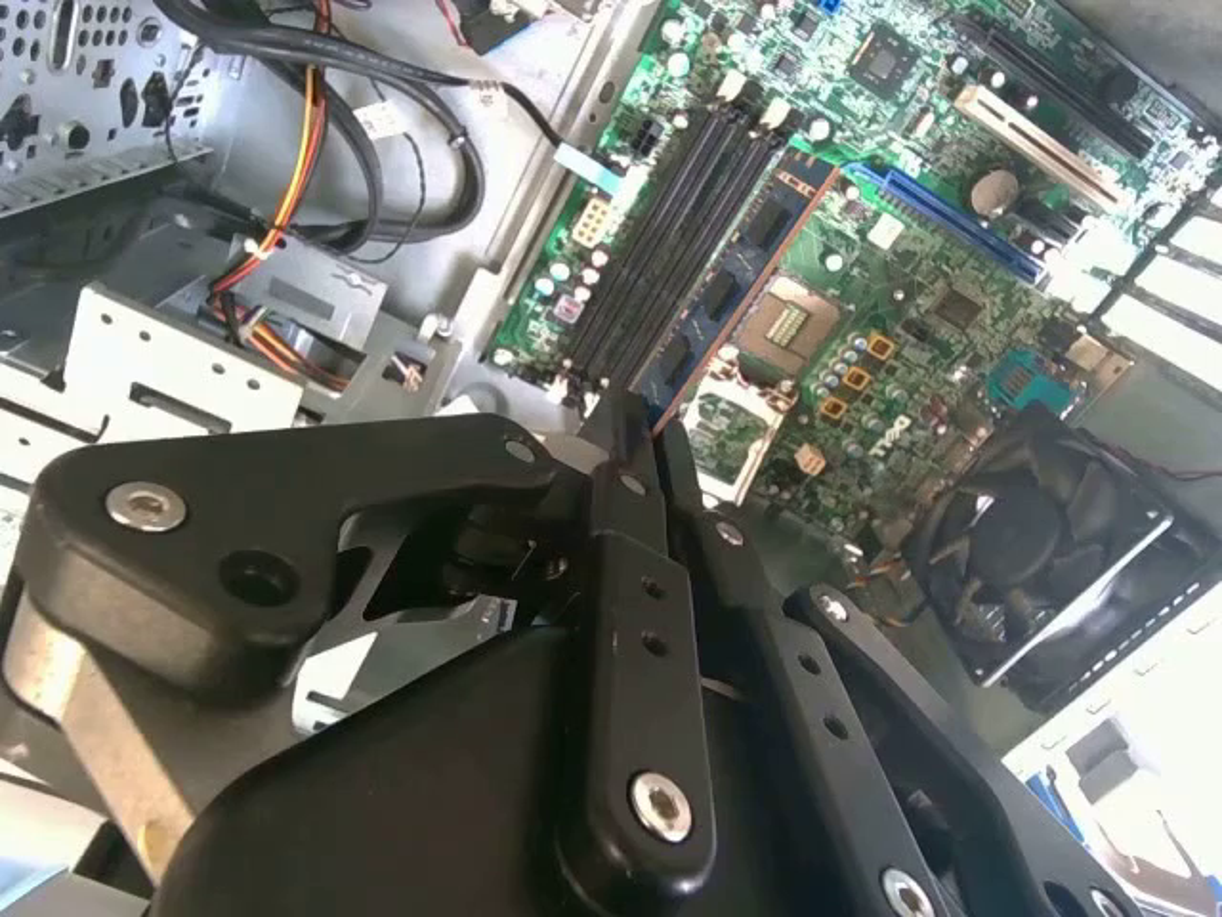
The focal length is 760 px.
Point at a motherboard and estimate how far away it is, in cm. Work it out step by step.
Position in the image: (850, 234)
Edges: (614, 116), (1121, 372)
Apparent size = √((1121 - 614)² + (372 - 116)²) = 568 px
Physical size ≈ 25.2 cm
Distance from the camera = focal length · physical size / apparent size = 760 · 25.2 / 568 = 33.7 cm
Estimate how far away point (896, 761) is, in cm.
9.6
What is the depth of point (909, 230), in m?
0.339
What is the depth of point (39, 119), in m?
0.220
